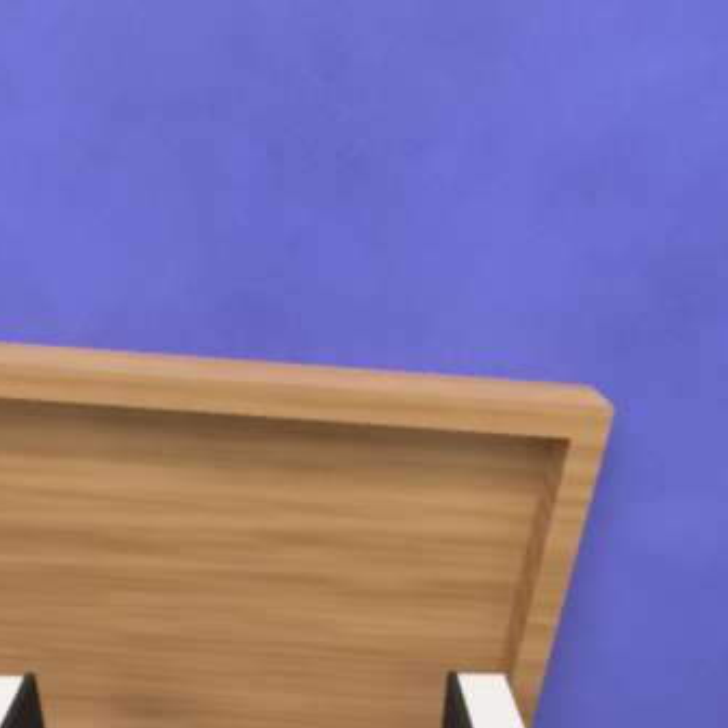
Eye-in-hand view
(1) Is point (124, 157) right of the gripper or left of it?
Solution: left
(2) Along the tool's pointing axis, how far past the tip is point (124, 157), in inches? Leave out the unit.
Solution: 1.0
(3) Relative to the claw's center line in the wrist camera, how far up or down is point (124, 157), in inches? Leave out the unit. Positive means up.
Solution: +4.0
